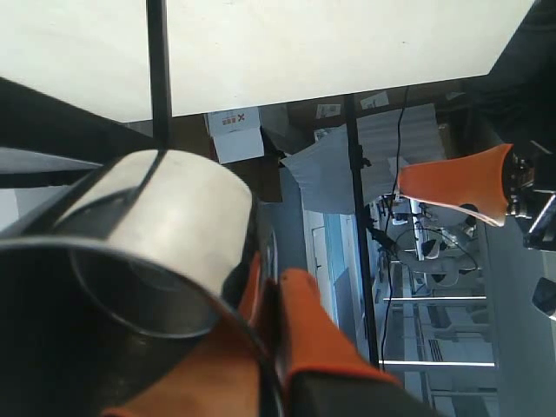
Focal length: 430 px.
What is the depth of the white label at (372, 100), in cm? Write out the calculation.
Real size ≈ 10.4 cm
Edge pixels: (360, 104), (387, 97)
Size in pixels = √((387 - 360)² + (104 - 97)²) = 28 px
Depth = focal length × real size / size in pixels = 430 × 10.4 / 28 = 159.7 cm
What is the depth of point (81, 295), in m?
0.139
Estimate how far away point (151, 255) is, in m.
0.082
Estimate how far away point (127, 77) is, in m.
0.641
